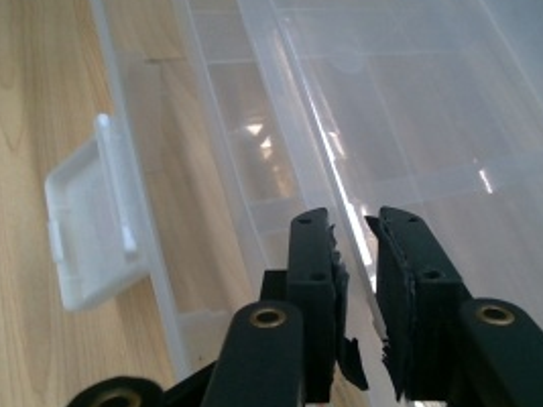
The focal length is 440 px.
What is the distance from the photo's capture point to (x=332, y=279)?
3.13 inches

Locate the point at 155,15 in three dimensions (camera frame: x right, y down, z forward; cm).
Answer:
(-8.8, -14.4, 35.3)

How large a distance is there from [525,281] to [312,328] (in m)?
0.15

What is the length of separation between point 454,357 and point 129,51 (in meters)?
0.32

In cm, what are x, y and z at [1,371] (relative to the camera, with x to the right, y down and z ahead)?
(-12.9, 8.1, 22.4)

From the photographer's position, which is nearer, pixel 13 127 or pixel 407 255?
pixel 407 255

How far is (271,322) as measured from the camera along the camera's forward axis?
0.223ft

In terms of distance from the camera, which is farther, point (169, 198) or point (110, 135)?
point (169, 198)

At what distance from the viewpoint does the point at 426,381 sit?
0.237 ft

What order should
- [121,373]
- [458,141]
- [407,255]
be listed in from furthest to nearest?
1. [121,373]
2. [458,141]
3. [407,255]

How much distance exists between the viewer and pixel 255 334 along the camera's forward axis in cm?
6.6

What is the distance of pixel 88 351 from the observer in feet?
0.77

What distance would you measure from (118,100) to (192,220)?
10.5 cm

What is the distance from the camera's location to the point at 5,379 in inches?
8.79

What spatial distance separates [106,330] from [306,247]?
18.9 centimetres

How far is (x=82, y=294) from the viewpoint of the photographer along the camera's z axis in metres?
0.19

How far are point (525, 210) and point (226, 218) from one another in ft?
0.57

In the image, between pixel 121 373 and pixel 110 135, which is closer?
pixel 110 135

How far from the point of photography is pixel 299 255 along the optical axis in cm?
8.6

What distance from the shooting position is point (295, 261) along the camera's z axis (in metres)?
0.08

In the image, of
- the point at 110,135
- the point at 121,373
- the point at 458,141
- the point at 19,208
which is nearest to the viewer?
the point at 110,135

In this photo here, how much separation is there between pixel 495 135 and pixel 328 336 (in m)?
0.18

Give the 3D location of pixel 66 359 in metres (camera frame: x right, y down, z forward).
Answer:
(-0.103, 0.079, 0.232)
